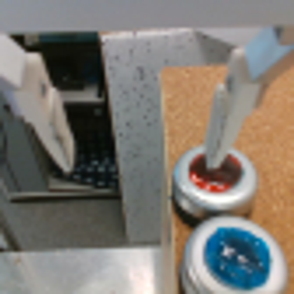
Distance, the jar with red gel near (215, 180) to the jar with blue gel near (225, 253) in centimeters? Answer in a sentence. Going straight from the jar with red gel near (215, 180) to the jar with blue gel near (225, 253) covers 6.6 cm.
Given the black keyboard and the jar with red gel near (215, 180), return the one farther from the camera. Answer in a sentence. Seen from the camera, of the black keyboard and the jar with red gel near (215, 180) the further one is the black keyboard.
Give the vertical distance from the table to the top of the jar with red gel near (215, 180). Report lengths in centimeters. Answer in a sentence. The top of the jar with red gel near (215, 180) is 4.1 cm above the table.
